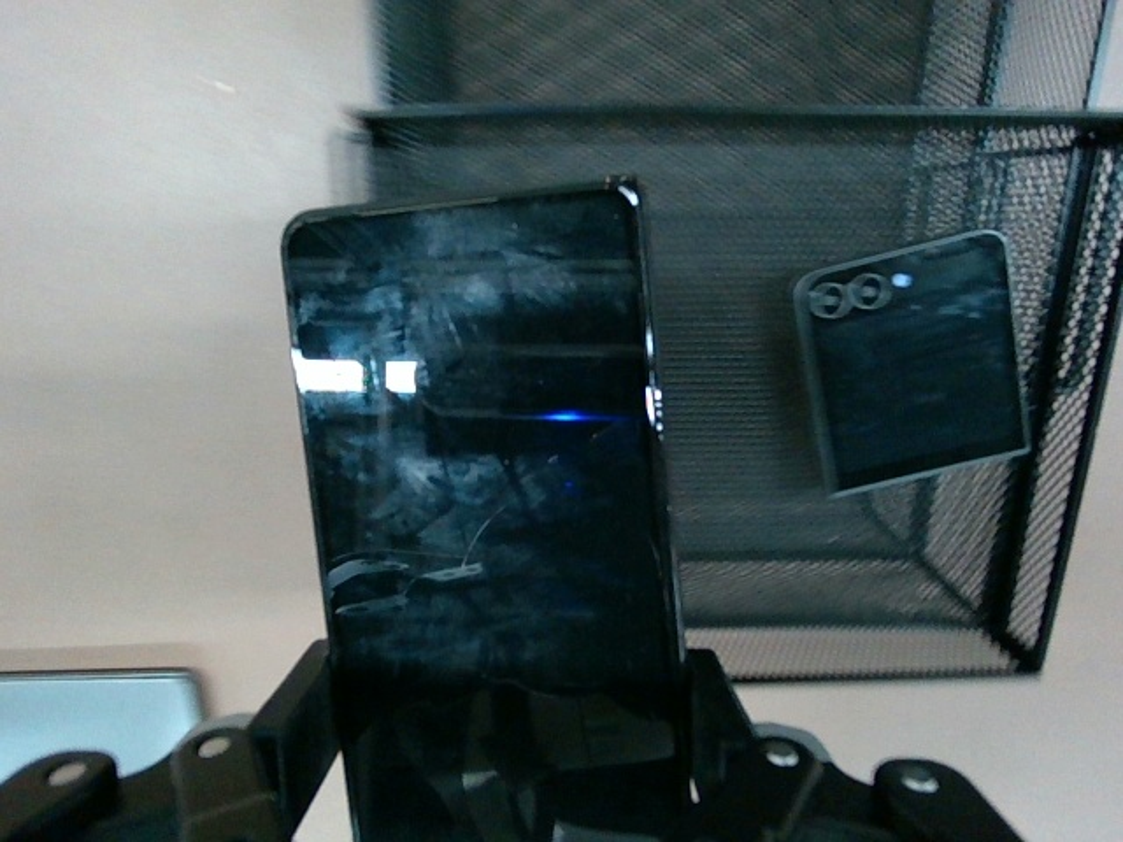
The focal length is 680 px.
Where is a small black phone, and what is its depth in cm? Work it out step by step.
Location: (922, 362)
Endpoints: (890, 251), (939, 470)
Apparent size = √((939 - 890)² + (470 - 251)²) = 224 px
True size ≈ 8.0 cm
Distance = focal length · true size / apparent size = 680 · 8.0 / 224 = 24.3 cm
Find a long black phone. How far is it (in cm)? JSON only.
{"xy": [481, 509], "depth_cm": 14.3}
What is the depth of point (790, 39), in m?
0.33
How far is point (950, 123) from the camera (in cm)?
21.9
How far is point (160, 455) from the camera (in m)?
0.38
